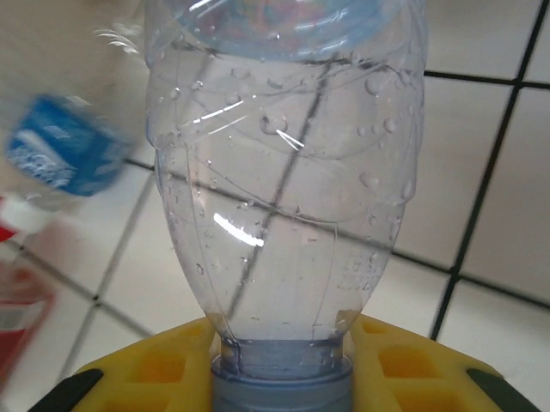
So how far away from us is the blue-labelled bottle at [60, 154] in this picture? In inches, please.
8.2 inches.

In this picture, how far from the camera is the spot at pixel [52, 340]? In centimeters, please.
24.0 centimeters.

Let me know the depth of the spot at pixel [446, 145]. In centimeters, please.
17.1 centimeters.

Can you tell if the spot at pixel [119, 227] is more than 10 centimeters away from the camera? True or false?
True.

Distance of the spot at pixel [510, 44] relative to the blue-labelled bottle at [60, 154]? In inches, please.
10.3 inches.

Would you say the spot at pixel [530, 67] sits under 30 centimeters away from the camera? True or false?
True.

